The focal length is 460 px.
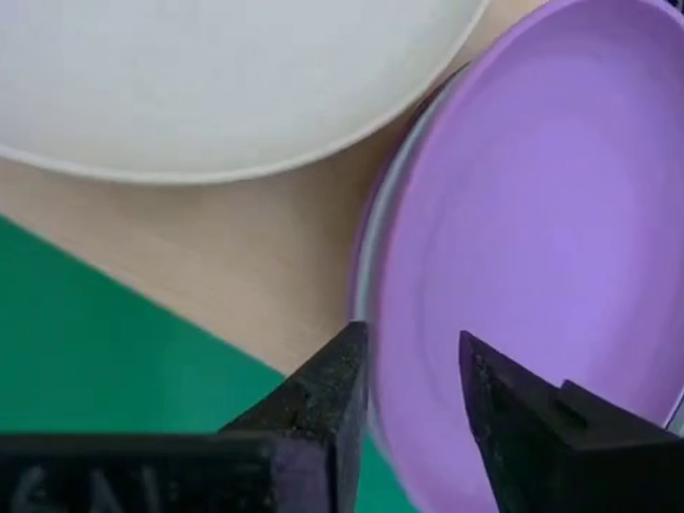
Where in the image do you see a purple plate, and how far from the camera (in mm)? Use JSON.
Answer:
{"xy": [574, 242], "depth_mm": 208}

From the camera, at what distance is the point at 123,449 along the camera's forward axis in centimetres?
3.7

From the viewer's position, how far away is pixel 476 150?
16.7cm

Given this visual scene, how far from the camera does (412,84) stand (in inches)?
4.98

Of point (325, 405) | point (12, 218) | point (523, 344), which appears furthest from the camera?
point (523, 344)

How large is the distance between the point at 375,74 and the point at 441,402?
0.372ft

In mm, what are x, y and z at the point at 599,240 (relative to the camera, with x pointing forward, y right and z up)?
(213, 122, 8)

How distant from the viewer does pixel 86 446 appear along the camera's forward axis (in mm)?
37

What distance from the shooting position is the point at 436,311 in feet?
0.556

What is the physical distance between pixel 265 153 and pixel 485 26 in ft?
0.372

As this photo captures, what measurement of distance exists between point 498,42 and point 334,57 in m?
0.049

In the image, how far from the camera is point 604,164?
199mm

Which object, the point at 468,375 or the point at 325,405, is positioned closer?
the point at 325,405

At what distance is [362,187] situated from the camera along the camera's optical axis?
0.168m

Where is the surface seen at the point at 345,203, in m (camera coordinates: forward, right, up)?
(0.166, 0.001, 0.019)

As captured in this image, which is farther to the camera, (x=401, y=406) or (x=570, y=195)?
(x=570, y=195)

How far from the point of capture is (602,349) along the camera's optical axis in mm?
221

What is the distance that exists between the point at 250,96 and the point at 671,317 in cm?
22.0
